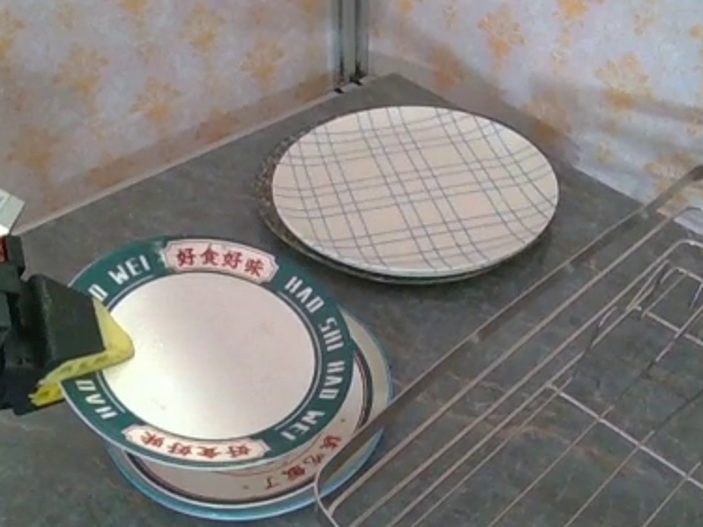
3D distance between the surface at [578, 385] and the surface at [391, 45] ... 505 mm.
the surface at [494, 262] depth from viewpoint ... 591 mm.
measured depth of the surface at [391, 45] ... 886 mm.
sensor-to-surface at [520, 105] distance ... 766 mm.
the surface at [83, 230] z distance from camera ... 683 mm.
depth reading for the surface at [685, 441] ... 500 mm.
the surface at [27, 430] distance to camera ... 508 mm.
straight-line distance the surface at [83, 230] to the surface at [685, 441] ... 535 mm.
